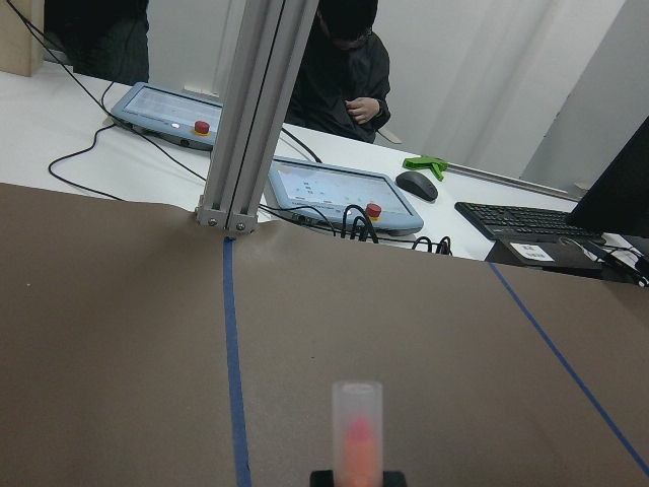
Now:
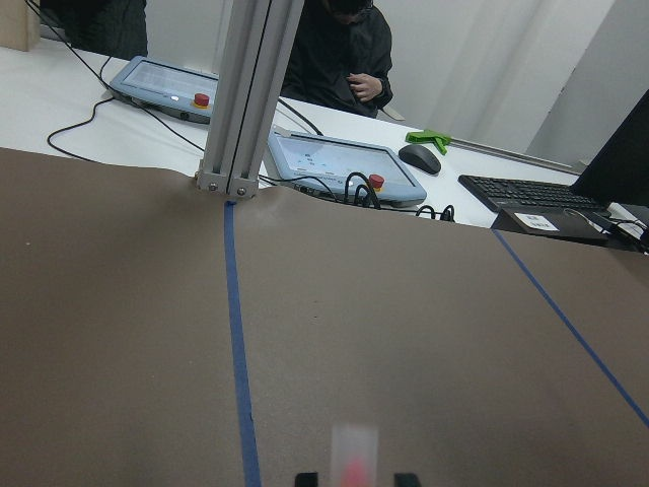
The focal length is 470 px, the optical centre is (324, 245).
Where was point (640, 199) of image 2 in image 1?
[637, 227]
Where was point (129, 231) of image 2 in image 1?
[128, 270]
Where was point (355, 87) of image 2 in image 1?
[353, 112]
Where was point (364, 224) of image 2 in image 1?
[362, 259]
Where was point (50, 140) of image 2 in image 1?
[51, 169]
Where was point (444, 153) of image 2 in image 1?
[441, 179]
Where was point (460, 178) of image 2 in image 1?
[457, 205]
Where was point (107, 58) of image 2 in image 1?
[109, 84]
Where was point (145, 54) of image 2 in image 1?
[147, 79]
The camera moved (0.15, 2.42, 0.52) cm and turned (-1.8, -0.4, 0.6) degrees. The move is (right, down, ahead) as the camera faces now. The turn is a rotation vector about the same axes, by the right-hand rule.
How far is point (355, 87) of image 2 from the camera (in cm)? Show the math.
Same point in image 1: (353, 112)
Lens distortion: small
Without the rotation = (353, 112) rotated by (1.8, 0.4, -0.6) degrees = (355, 96)
Shift in y = 96 - 87 = 9 px, too small to triangulate
Estimated depth: about 167.7 cm
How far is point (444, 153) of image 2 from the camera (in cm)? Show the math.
Same point in image 1: (441, 179)
Lens distortion: small
Without the rotation = (441, 179) rotated by (1.8, 0.4, -0.6) degrees = (444, 162)
Shift in y = 162 - 153 = 9 px, too small to triangulate
Estimated depth: about 125.2 cm
